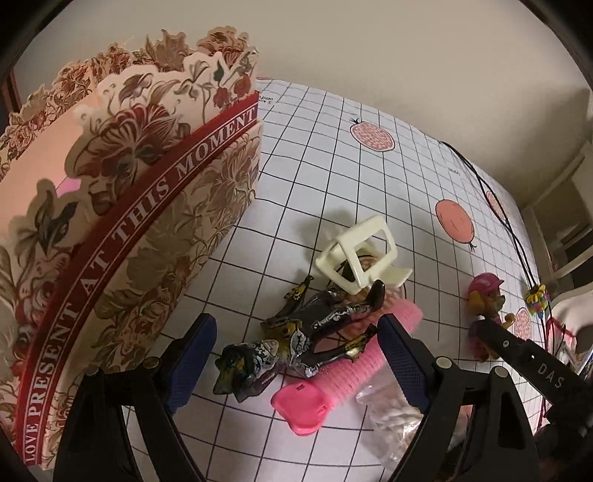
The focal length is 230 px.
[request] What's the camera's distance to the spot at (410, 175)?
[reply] 22.5cm
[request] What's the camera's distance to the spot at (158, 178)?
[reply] 6.5cm
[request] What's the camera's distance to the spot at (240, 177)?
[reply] 12.4cm
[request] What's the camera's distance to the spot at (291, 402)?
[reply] 9.1cm
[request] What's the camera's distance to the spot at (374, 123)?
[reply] 27.1cm
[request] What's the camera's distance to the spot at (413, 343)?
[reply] 7.8cm
